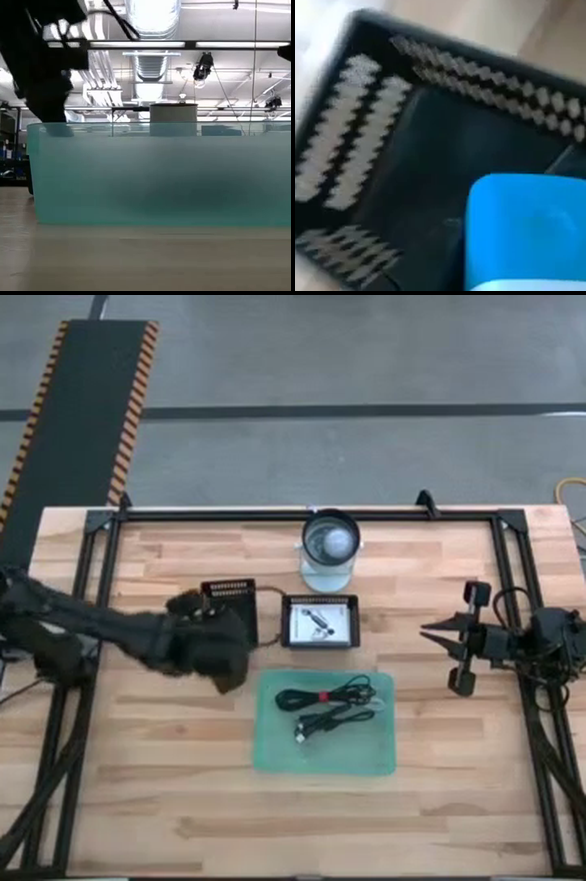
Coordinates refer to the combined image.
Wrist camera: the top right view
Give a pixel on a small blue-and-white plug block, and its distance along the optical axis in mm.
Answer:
(551, 268), 71 mm

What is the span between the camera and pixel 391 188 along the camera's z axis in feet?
0.934

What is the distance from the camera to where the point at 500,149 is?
26.1cm

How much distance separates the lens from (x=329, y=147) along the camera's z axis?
0.263m

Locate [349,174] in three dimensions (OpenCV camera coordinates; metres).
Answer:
(-0.055, 0.018, 0.277)

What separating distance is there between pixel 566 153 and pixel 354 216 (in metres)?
0.140

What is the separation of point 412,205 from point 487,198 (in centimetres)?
19.0

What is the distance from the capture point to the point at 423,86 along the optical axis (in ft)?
0.962

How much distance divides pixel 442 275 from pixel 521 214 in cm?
2.0

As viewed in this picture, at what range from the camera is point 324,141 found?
260mm

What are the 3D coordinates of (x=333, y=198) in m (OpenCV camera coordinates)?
(-0.064, 0.033, 0.275)

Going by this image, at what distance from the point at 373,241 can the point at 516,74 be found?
0.136 metres

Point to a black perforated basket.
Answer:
(462, 146)

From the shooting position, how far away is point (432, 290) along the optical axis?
0.223ft

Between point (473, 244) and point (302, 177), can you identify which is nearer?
point (473, 244)

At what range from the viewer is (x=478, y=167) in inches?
10.33

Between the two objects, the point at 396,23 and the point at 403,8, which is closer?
the point at 396,23

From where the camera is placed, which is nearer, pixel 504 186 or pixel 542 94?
pixel 504 186

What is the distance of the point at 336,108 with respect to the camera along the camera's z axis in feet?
0.849
